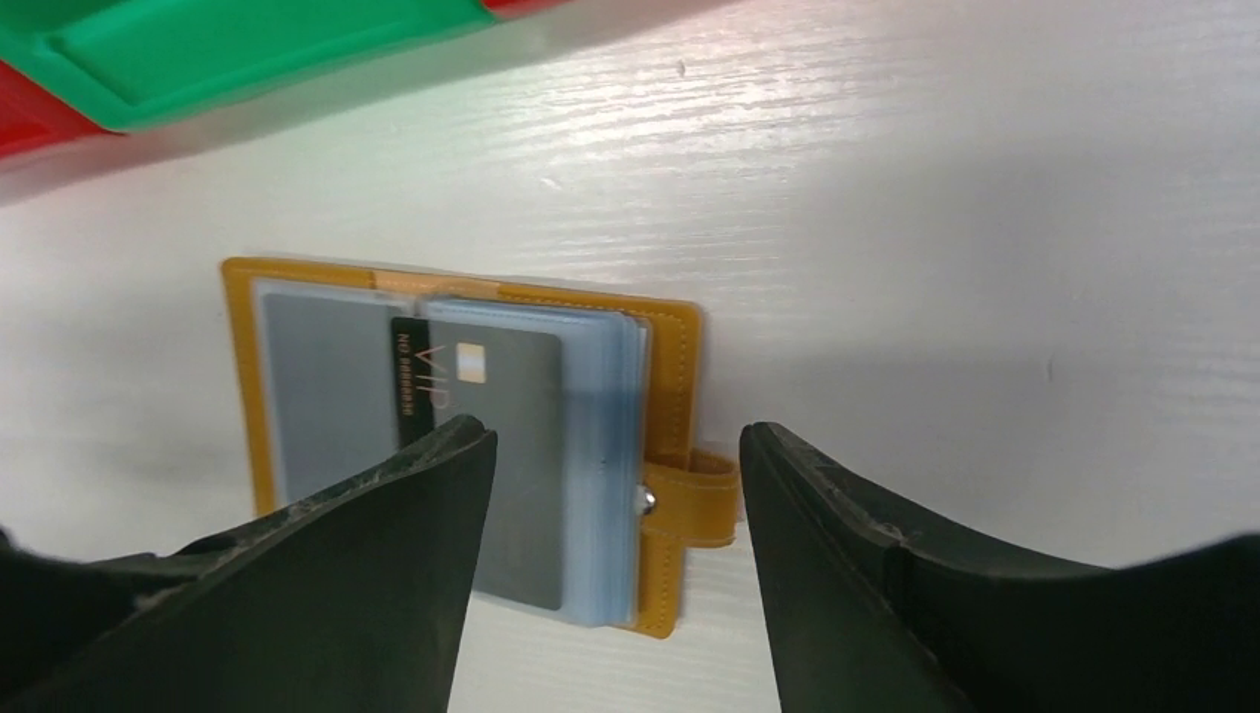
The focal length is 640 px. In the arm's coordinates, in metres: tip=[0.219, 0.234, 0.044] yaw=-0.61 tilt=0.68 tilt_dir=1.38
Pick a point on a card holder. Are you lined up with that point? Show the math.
Card holder: pixel (688, 476)
Spot straight below the gripper: (646, 396)
Offset right in the image ~ 0.013 m
Offset up in the image ~ -0.022 m
Image right, in the arm's axes = (cos(yaw), sin(yaw)) = (cos(-0.61), sin(-0.61)) = (0.820, -0.573)
Image up, in the arm's axes = (-sin(yaw), cos(yaw)) = (0.573, 0.820)
Move = offset right * image right + offset up * image up = 0.013 * (0.820, -0.573) + (-0.022) * (0.573, 0.820) = (-0.002, -0.025) m
Target = tip + move = (0.219, 0.234) + (-0.002, -0.025) = (0.217, 0.209) m
Length of the move = sqrt((-0.002)**2 + (-0.025)**2) = 0.025 m
Lined up (within 0.02 m)? 0.025 >= 0.02, so no
